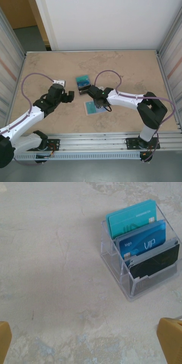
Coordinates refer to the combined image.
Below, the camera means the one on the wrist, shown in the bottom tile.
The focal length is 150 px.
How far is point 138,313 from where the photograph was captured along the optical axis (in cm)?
23.5

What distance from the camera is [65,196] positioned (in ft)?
1.062

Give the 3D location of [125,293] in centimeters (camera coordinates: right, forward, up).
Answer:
(5.6, 24.1, -3.3)

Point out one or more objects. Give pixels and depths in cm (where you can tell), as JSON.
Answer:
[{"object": "holder", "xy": [150, 282], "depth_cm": 22.9}, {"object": "clear plastic box", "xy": [143, 286]}]

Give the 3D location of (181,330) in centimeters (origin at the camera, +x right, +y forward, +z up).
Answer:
(4.5, 7.6, -2.8)

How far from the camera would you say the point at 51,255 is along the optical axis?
261mm

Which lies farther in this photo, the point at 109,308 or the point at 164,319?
the point at 109,308

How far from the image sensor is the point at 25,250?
261 millimetres

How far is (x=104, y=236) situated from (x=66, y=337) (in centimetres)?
16.1

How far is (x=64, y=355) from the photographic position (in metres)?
0.202

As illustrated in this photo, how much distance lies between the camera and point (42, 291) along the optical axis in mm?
234

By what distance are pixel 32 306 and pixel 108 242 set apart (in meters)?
0.154

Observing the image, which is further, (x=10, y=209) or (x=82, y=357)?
(x=10, y=209)

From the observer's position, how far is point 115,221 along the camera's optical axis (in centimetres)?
21.9

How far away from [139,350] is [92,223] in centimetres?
23.6

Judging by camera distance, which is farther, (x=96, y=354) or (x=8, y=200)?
(x=8, y=200)

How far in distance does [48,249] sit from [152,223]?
178 millimetres

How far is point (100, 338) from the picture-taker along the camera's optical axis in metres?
0.215
